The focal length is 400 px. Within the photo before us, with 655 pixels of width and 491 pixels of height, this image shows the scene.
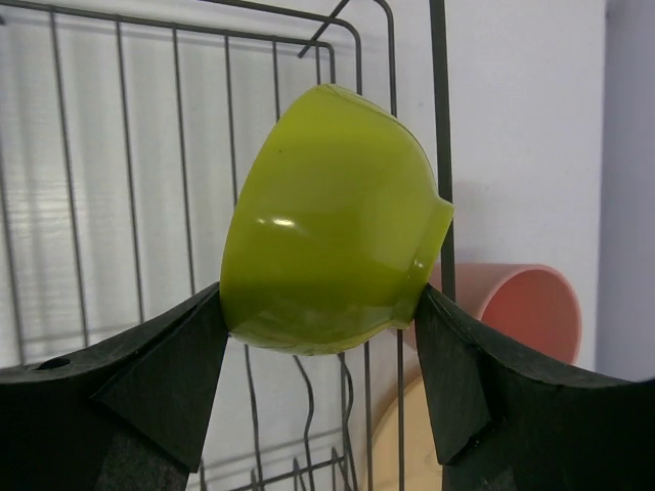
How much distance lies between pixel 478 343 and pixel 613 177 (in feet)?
1.604

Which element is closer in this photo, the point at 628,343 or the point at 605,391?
the point at 605,391

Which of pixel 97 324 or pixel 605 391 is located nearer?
pixel 605 391

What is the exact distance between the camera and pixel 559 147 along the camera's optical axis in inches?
15.93

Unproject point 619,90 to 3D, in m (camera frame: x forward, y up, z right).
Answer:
(0.455, 0.176, 0.326)

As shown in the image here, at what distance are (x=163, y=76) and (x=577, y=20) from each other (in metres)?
0.404

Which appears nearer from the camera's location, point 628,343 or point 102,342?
point 102,342

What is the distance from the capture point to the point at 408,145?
0.422 feet

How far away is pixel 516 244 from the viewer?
389mm

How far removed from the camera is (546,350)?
0.824 ft

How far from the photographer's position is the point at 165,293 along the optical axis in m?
0.256

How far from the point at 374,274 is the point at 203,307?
5.2 cm

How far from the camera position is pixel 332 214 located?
11.4 centimetres

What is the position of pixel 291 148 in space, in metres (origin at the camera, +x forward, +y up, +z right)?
(0.117, 0.028, -0.013)

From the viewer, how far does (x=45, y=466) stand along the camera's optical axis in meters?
0.060

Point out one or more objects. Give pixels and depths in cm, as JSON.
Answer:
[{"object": "dish rack", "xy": [442, 113], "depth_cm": 20.8}, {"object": "salmon-pink tumbler", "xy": [517, 307], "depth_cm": 25.9}, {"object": "lime-green bowl", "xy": [328, 205], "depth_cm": 11.4}]

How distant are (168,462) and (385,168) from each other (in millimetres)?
96

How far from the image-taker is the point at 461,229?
1.177ft
